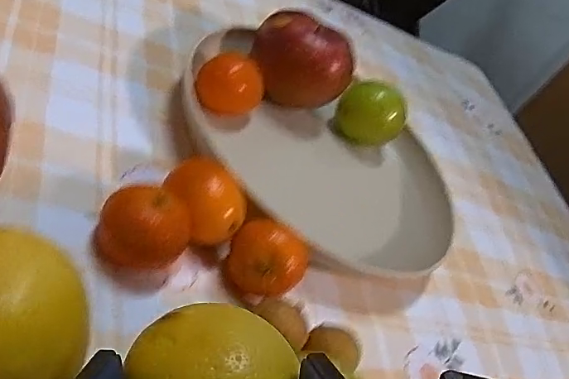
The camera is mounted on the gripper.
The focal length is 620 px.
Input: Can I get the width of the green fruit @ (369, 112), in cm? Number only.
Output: 4.8
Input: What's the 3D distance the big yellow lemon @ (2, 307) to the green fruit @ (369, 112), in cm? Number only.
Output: 29.2
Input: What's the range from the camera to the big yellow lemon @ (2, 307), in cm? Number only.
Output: 16.2
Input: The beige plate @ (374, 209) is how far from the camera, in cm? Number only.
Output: 37.7
